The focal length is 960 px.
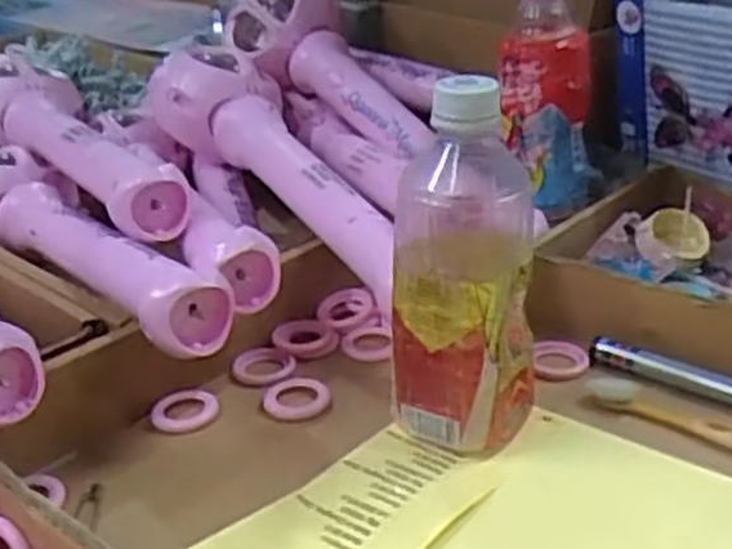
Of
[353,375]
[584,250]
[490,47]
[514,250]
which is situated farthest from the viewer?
[490,47]

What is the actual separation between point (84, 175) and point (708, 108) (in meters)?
0.430

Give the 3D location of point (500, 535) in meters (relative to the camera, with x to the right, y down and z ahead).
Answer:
(0.060, 0.117, 0.429)

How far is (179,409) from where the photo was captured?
536mm

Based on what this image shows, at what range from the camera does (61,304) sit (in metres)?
0.549

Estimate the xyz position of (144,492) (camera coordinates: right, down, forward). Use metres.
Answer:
(-0.110, 0.108, 0.472)

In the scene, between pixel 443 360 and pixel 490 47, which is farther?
pixel 490 47

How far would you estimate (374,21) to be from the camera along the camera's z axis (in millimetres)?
842

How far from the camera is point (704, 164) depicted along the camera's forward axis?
2.306ft

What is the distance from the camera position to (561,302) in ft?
1.929

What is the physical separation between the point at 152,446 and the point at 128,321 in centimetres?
7.1

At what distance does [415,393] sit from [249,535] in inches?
4.39

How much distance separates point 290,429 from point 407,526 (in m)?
0.103

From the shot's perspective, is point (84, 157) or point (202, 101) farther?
point (202, 101)

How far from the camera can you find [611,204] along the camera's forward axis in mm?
665

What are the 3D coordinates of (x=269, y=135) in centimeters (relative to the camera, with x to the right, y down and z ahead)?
(-6.6, -9.6, 65.9)

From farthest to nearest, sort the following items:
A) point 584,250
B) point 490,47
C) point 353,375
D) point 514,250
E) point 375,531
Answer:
point 490,47 → point 584,250 → point 353,375 → point 514,250 → point 375,531

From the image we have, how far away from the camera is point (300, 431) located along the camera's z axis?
1.684 ft

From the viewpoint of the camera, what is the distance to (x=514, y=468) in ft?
1.549

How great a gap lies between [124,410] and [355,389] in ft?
0.426

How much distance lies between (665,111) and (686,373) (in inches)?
9.83

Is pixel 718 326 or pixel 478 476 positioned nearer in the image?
pixel 478 476

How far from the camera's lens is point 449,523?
436mm
